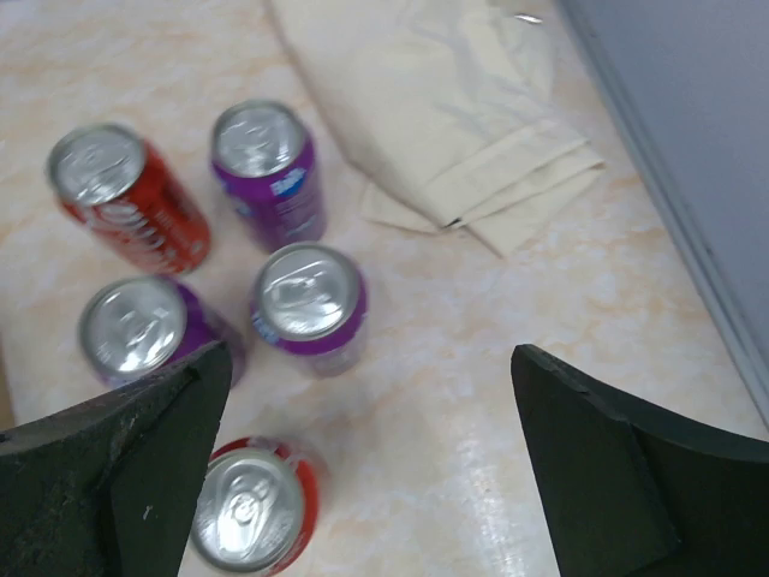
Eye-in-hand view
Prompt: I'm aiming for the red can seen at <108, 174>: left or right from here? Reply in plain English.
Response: With the gripper as reference, the red can seen at <108, 174> sits to the left.

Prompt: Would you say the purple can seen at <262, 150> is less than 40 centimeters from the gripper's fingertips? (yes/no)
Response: Yes

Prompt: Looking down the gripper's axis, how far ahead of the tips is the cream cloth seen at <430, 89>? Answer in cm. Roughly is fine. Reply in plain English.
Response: The axial distance from the jaws to the cream cloth seen at <430, 89> is 28 centimeters.

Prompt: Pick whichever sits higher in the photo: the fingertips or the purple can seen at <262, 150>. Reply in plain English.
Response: The purple can seen at <262, 150> is higher in the photo.

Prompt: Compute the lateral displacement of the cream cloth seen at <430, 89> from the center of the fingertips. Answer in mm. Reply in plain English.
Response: The TCP must translate sideways to align with the cream cloth seen at <430, 89>, by 42 millimeters right.

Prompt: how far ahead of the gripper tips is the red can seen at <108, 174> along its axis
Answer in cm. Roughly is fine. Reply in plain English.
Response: In the gripper's forward direction, the gap from the tips to the red can seen at <108, 174> measures 14 centimeters.

